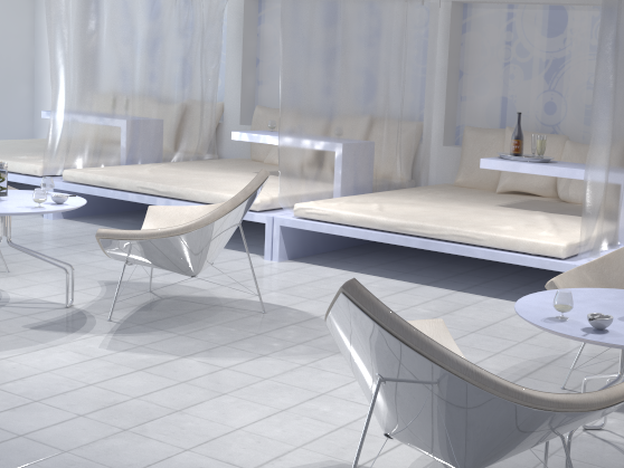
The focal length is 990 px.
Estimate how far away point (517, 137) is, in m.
6.687
